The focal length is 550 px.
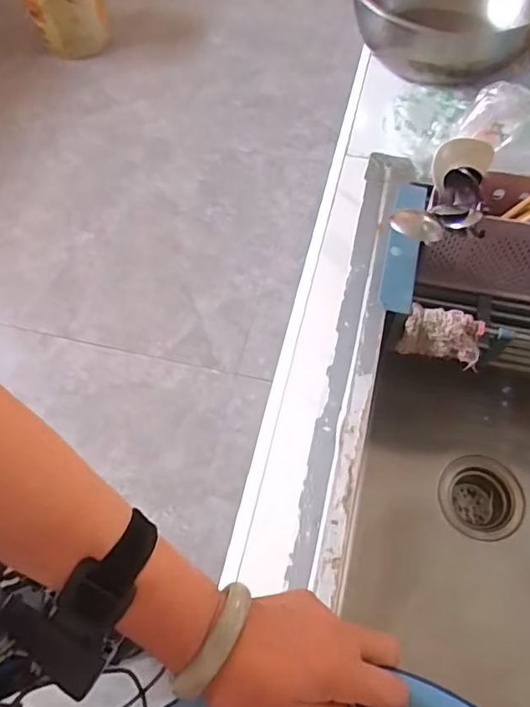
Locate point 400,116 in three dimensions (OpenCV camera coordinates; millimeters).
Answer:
(178, -312, 714)

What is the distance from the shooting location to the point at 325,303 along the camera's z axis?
2.005ft

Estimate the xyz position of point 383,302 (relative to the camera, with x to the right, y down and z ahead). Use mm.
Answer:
(132, -56, 610)

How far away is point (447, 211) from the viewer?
0.602 meters

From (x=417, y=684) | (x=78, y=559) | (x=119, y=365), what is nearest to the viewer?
(x=78, y=559)

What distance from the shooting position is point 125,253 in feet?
5.629

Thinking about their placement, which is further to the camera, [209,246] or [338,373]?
[209,246]

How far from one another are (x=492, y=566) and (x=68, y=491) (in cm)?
55.7

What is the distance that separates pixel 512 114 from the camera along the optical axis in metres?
0.602

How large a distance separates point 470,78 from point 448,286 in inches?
11.08

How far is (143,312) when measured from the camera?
5.283ft

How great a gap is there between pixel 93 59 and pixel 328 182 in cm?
195.3

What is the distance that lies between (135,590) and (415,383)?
702 millimetres

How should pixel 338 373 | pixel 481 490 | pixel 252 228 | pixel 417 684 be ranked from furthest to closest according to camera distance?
pixel 252 228
pixel 481 490
pixel 338 373
pixel 417 684

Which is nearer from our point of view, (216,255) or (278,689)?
(278,689)

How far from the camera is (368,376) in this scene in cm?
57.1

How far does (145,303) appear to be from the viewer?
1619mm

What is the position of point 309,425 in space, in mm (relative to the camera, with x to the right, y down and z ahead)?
(46, 73, 563)

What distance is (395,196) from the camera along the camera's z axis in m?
0.705

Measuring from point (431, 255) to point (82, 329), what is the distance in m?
1.138

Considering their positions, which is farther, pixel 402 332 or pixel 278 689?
pixel 402 332

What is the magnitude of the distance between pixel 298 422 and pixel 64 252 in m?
1.319

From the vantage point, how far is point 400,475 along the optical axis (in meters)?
0.803
